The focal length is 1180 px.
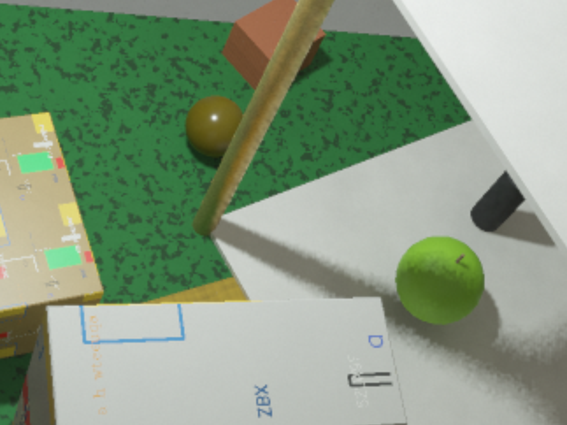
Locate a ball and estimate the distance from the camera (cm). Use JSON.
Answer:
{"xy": [213, 125], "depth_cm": 81.4}

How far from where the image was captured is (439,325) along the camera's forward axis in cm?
83.0

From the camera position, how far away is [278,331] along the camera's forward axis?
540 mm

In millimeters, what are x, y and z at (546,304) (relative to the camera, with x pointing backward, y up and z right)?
(-866, -68, 193)

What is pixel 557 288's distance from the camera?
0.876 meters

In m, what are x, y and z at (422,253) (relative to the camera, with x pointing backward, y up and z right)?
(-0.796, -0.028, 0.093)

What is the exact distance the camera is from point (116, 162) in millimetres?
823

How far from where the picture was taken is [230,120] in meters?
0.818

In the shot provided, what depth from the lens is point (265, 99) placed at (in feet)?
2.216

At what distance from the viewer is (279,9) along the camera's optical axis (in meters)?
0.880

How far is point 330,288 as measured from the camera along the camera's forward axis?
2.685 feet
